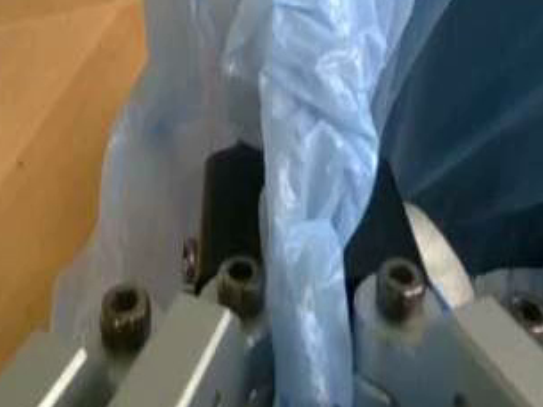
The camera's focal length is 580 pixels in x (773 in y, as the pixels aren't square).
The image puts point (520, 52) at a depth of 21.4 cm.
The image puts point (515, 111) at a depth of 22.7 cm.
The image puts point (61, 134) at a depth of 46.7 cm.
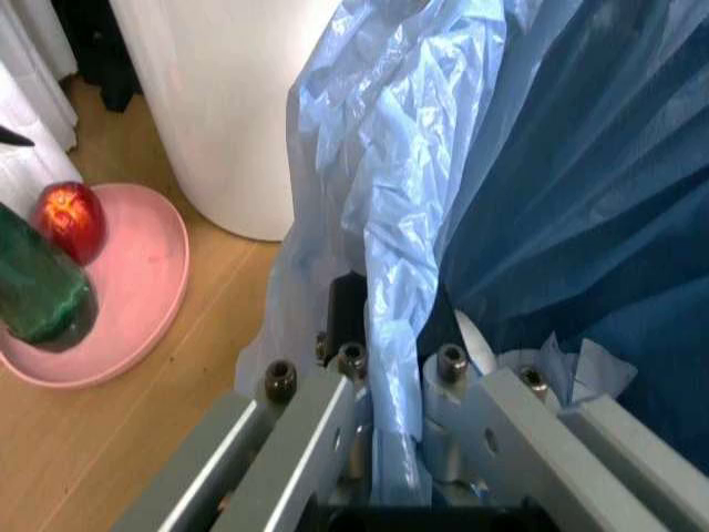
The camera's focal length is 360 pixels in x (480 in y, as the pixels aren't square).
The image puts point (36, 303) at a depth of 34.8 cm.
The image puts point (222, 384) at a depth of 40.2 cm.
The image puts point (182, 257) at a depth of 43.5 cm.
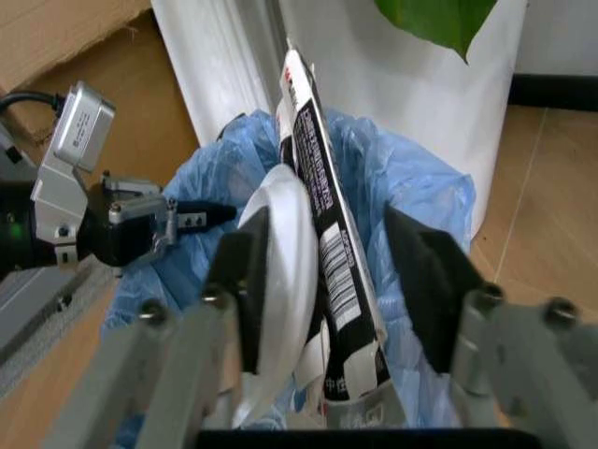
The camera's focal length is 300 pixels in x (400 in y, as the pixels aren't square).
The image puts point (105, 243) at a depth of 21.6 cm.
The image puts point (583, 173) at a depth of 59.3 cm.
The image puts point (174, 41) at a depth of 62.0 cm.
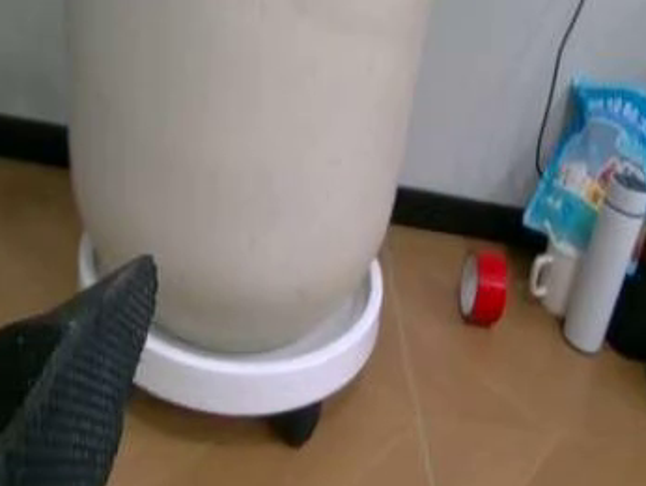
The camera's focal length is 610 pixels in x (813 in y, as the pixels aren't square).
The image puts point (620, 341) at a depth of 97.8 cm.
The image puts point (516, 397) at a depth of 86.5 cm.
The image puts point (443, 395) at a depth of 84.3 cm.
